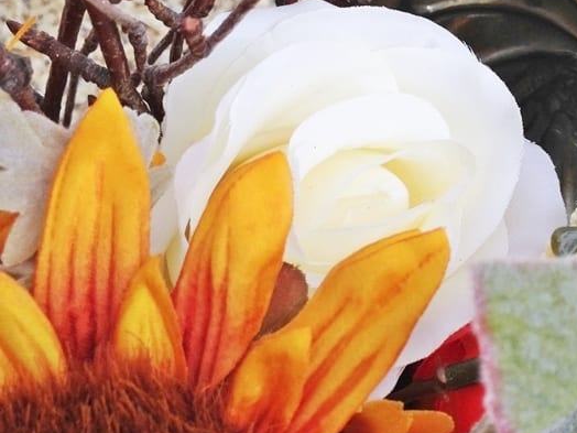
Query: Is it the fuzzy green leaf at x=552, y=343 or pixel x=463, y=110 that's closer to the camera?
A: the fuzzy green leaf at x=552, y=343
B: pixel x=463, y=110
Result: A
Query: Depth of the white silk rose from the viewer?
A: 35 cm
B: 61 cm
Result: A
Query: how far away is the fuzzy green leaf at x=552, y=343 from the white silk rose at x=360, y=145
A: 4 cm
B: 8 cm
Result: B
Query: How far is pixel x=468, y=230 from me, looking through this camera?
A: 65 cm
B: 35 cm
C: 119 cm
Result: B
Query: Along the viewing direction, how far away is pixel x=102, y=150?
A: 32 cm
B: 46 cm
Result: A
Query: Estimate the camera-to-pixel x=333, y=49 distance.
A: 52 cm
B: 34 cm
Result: B
